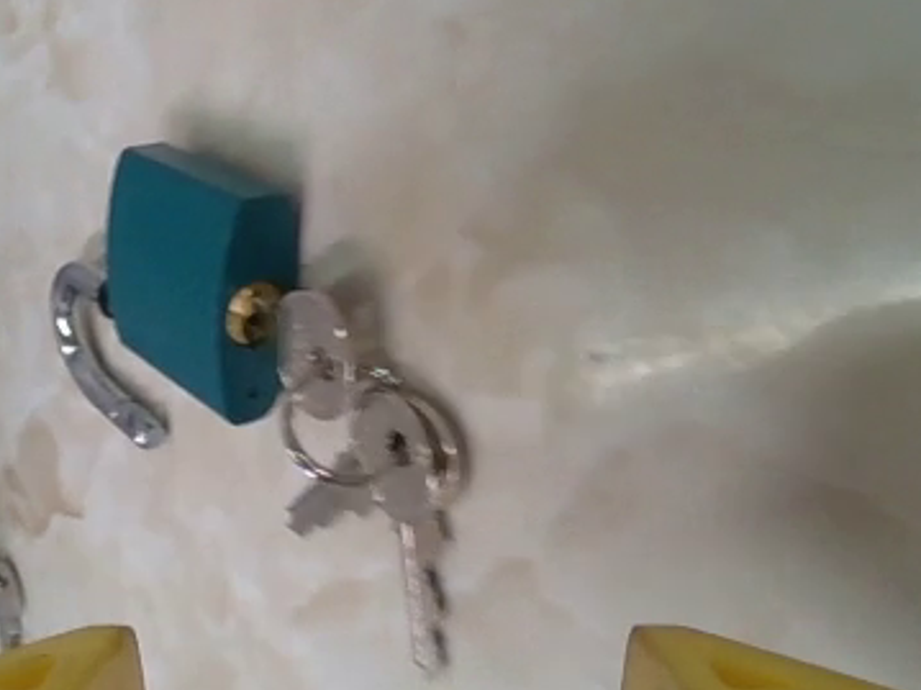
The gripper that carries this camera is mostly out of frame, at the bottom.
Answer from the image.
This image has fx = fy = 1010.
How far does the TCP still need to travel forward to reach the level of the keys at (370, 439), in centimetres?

5.7 centimeters in the pointing direction.

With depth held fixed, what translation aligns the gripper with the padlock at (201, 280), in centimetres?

The move is 2.6 centimeters left and 0.9 centimeters up.

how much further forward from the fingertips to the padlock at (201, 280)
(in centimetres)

That'd be 6.9 centimeters.

